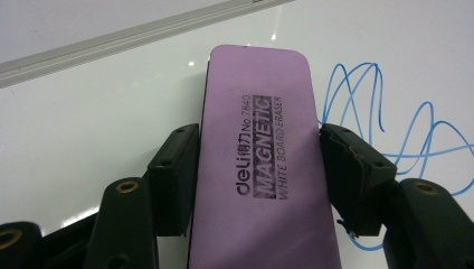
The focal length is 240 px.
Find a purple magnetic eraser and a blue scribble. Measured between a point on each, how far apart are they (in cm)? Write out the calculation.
Purple magnetic eraser: at (264, 222), depth ≈ 7.7 cm
Blue scribble: at (368, 68), depth ≈ 16.4 cm
Gap in the image plane ≈ 10.9 cm
Depth gap = 16.4 - 7.7 = 8.7 cm
Straight-line distance = √(gap in the image plane² + depth gap²) = √(10.9² + 8.7²) = 13.9 cm
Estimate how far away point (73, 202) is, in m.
0.11
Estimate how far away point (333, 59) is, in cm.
16.5
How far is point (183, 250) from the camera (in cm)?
9.7
